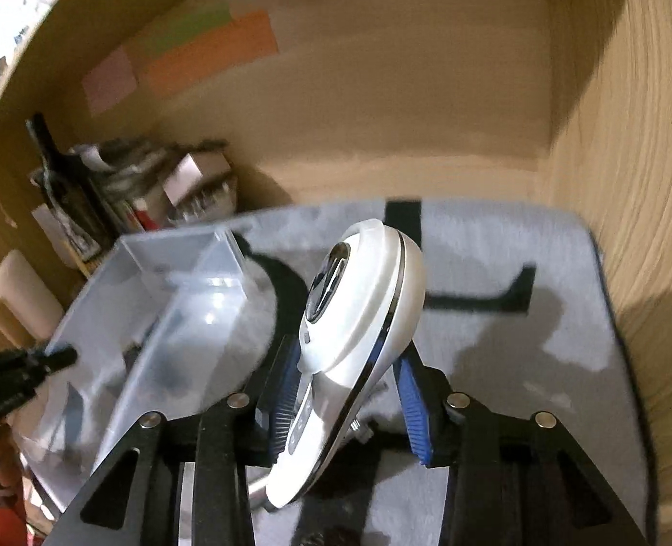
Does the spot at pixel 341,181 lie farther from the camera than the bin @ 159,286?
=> yes
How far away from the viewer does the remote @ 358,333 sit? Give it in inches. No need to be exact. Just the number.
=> 4
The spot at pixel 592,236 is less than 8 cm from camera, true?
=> no
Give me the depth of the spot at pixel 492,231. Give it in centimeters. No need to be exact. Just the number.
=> 26
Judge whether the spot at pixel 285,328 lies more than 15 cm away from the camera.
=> yes
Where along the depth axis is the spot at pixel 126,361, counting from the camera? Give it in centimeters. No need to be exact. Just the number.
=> 23
